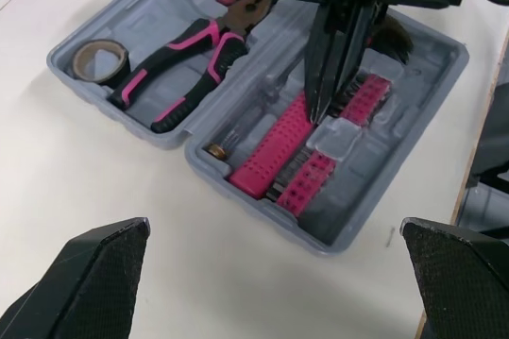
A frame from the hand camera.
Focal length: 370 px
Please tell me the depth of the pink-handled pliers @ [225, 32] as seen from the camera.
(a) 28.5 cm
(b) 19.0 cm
a
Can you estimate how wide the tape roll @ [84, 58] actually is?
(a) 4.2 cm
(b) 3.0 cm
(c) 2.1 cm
a
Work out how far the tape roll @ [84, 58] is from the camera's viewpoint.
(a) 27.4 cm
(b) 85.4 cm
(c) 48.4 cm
a
